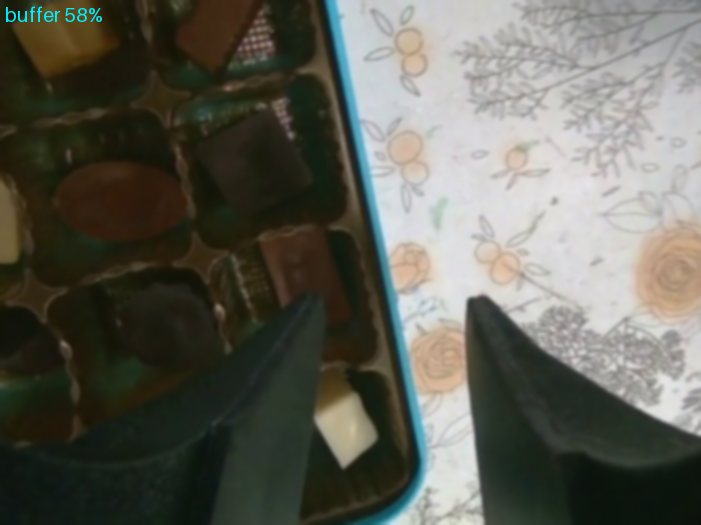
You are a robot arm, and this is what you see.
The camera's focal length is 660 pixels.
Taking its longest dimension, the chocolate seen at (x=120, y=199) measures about 3.6 centimeters.
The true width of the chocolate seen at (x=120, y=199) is 2.3 centimeters.
